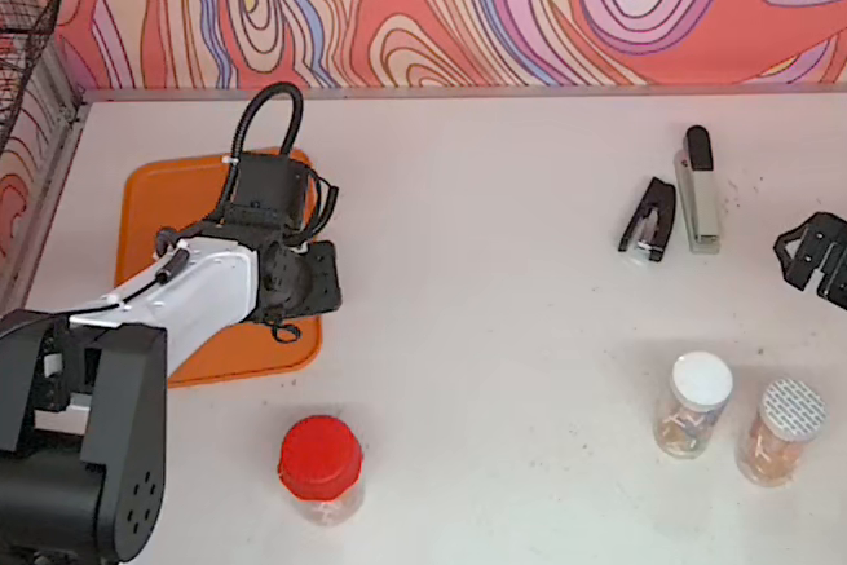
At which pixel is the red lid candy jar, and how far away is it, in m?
(318, 454), 0.822 m
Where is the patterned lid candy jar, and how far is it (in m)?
(792, 411), 0.821 m
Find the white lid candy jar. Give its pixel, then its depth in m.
(704, 380), 0.843 m
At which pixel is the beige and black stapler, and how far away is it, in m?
(696, 163), 1.092 m
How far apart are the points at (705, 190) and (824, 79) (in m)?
0.308
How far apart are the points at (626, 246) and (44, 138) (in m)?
0.756
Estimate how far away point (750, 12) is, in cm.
117.8
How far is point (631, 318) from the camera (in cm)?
102.6
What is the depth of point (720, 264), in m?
1.069
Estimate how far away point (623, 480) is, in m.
0.902
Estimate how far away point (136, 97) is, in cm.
126.1
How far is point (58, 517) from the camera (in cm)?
49.0
